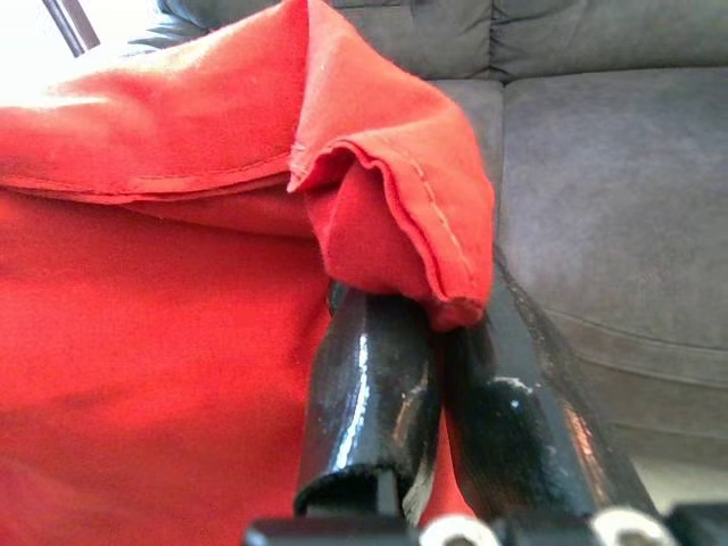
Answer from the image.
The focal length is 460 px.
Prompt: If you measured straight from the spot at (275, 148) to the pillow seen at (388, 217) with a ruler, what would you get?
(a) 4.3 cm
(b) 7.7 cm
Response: (a) 4.3 cm

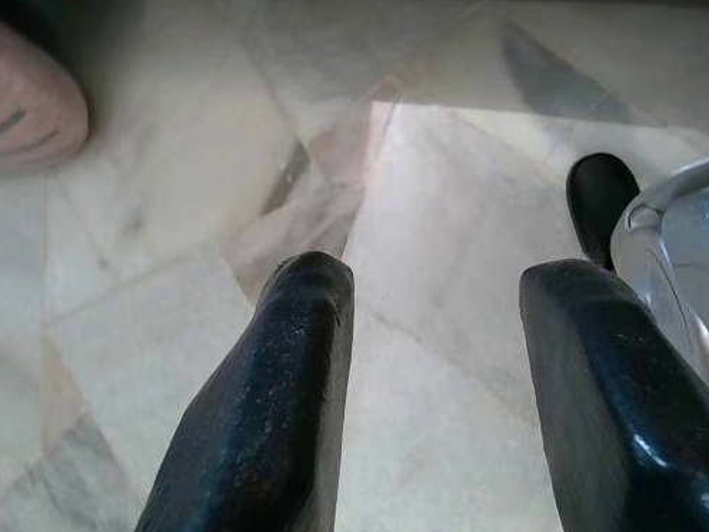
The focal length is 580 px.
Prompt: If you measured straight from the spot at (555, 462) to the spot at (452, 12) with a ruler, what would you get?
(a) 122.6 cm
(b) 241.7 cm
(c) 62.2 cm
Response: (c) 62.2 cm

